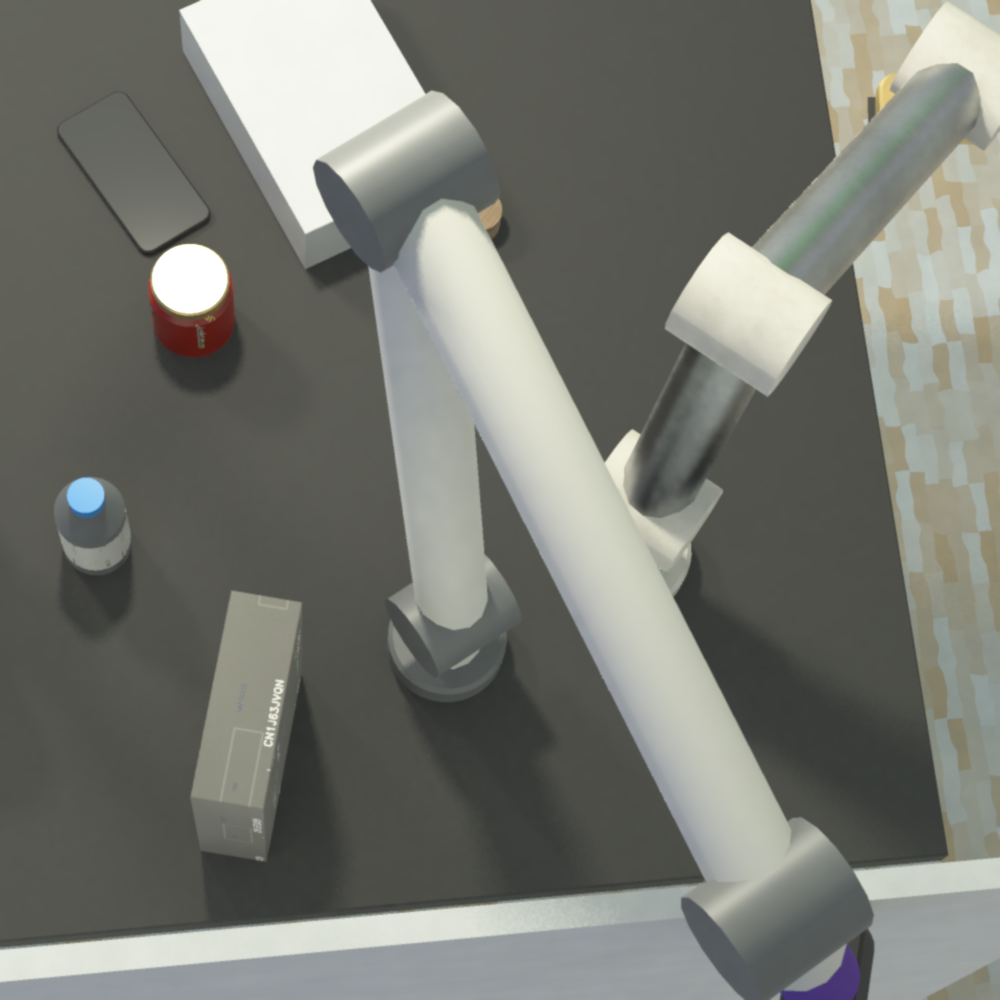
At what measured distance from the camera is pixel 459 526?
1.853 metres

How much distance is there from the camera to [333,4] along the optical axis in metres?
2.256

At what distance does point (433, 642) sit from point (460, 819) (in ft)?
0.612

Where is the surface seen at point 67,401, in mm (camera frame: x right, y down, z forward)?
(-381, -87, 2198)

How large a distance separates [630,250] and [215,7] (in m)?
0.434

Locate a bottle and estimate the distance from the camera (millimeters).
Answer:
(93, 525), 2054 millimeters

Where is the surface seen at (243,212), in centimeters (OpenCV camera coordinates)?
(-23.3, -26.1, 226.9)

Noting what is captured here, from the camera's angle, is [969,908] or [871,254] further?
[871,254]

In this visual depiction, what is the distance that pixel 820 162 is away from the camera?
91.75 inches

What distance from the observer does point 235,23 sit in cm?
224.2

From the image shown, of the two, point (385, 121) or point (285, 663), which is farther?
point (285, 663)

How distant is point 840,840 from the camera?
2.128 meters

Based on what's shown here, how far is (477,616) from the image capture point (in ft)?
6.600

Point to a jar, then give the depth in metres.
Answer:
(191, 300), 2.133 metres

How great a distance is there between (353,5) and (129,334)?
1.183 ft

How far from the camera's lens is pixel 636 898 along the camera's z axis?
1632mm

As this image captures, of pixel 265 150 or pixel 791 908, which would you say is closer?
pixel 791 908

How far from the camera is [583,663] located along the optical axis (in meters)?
2.159

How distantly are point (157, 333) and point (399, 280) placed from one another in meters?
0.705
